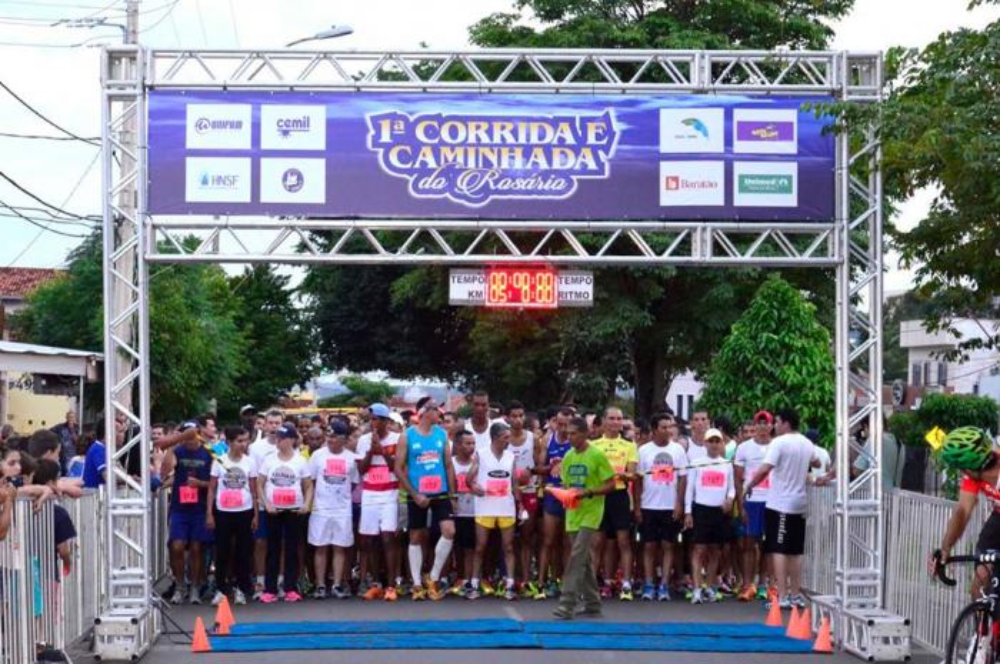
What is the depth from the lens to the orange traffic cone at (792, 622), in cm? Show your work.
Edge pixels: (794, 606), (792, 638)
True size parallel to the image plane ~ 28.9 cm
Size in the image = sqrt((794 - 792)**2 + (638 - 606)**2) = 32 px
Focal length ~ 1740 px
Depth = focal length * true size / size in the image = 1740 * 28.9 / 32 = 1571.4 cm
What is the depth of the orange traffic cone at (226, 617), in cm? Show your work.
Edge pixels: (224, 595), (224, 634)
True size parallel to the image plane ~ 35.4 cm
Size in the image = 634 - 595 = 39 px
Depth = focal length * true size / size in the image = 1740 * 35.4 / 39 = 1579.4 cm
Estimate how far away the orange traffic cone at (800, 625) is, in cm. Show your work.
Edge pixels: (796, 607), (796, 639)
True size parallel to the image plane ~ 28.5 cm
Size in the image = 639 - 607 = 32 px
Depth = focal length * true size / size in the image = 1740 * 28.5 / 32 = 1549.7 cm
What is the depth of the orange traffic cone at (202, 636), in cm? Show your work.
Edge pixels: (200, 616), (200, 652)
True size parallel to the image plane ~ 30.2 cm
Size in the image = 652 - 616 = 36 px
Depth = focal length * true size / size in the image = 1740 * 30.2 / 36 = 1459.7 cm
